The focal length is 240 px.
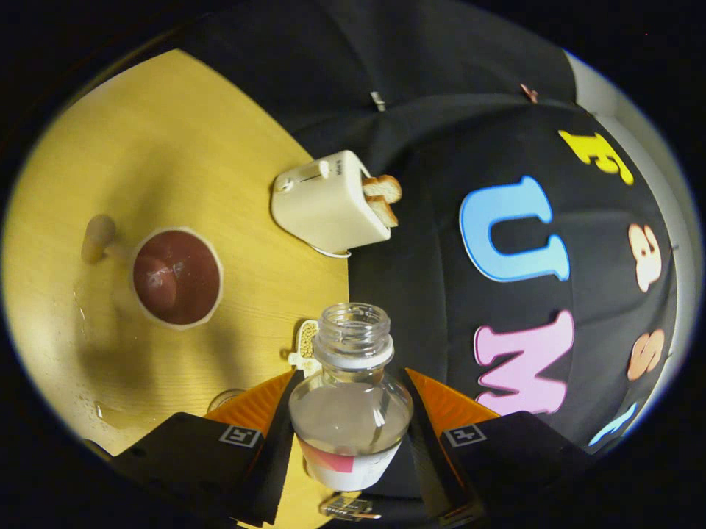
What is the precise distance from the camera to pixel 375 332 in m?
0.09

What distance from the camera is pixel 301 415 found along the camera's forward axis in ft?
0.28

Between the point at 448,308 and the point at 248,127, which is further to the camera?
the point at 448,308

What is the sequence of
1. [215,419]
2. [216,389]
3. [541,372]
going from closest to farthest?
[215,419], [216,389], [541,372]

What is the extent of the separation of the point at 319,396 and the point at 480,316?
533 millimetres

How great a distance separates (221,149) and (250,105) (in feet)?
0.79

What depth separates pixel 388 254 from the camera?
0.65 metres

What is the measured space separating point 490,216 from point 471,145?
0.33m

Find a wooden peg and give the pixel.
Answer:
(97,238)

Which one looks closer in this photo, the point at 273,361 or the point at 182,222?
the point at 182,222

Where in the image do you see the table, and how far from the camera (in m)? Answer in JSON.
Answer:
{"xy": [187, 147], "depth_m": 0.245}

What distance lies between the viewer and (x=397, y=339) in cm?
57.6

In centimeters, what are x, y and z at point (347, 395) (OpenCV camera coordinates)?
(-0.2, 6.4, 8.9)

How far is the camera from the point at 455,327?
0.53 meters

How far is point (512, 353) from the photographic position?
1.474ft

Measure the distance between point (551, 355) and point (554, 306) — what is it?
145 millimetres

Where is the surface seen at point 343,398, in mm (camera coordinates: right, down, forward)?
(-4, 66, 88)

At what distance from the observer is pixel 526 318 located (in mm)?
459

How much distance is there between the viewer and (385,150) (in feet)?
2.72
